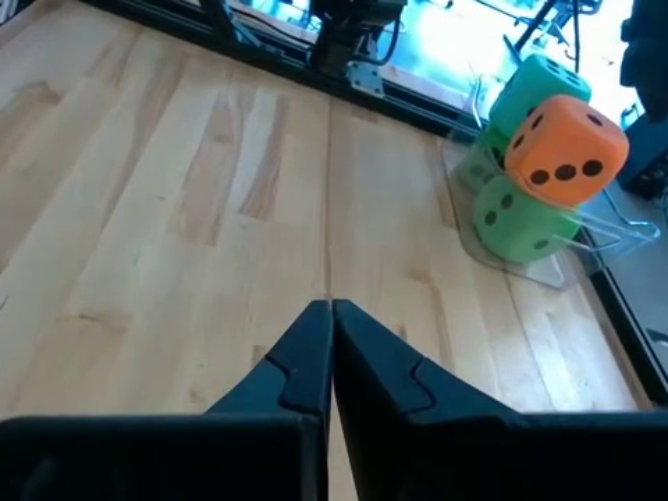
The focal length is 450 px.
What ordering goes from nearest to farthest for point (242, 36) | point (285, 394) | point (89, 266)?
point (285, 394), point (89, 266), point (242, 36)

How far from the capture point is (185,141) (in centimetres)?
44.5

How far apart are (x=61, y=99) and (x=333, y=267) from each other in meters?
0.303

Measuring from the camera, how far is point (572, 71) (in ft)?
1.776

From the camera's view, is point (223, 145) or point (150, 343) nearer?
point (150, 343)

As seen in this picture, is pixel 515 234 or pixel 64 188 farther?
pixel 515 234

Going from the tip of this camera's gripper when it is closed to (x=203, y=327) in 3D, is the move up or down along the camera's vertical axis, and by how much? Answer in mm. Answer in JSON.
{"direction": "down", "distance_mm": 37}

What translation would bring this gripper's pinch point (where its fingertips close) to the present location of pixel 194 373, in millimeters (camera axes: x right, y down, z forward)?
(-95, 64, 186)

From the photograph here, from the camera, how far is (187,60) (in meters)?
0.543

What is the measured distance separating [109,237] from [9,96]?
184mm

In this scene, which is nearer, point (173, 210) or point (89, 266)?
point (89, 266)

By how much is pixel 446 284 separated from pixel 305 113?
0.907 ft

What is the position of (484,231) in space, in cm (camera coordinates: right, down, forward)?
(16.9, -2.1, 52.8)

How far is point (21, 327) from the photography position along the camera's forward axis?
10.48 inches

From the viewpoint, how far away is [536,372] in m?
0.435

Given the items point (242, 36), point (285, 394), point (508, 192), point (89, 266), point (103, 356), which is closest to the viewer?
point (285, 394)

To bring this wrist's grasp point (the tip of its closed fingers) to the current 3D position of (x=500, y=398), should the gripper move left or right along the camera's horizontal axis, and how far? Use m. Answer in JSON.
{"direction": "right", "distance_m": 0.138}

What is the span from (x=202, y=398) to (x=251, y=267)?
12.0cm

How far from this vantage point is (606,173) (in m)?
0.443

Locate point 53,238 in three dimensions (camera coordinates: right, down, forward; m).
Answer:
(-0.205, -0.009, 0.314)

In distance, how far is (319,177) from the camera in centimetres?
49.4

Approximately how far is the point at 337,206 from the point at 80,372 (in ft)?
0.949

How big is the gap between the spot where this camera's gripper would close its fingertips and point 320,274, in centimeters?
29.3

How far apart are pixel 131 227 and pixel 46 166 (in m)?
0.091

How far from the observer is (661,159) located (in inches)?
125.39

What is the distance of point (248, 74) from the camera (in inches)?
22.78

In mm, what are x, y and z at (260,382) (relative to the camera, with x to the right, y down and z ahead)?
(-11, 19, 66)
